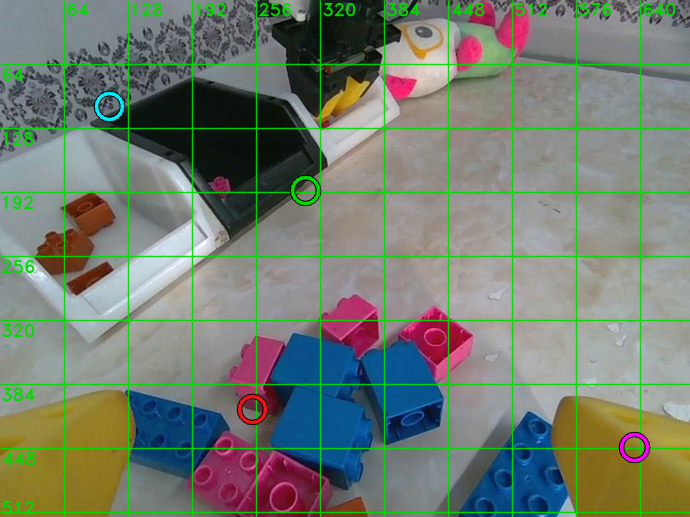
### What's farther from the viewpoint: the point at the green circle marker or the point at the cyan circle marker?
point at the cyan circle marker

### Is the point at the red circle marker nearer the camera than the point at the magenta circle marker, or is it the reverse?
point at the magenta circle marker

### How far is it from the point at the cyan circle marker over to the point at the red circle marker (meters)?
0.454

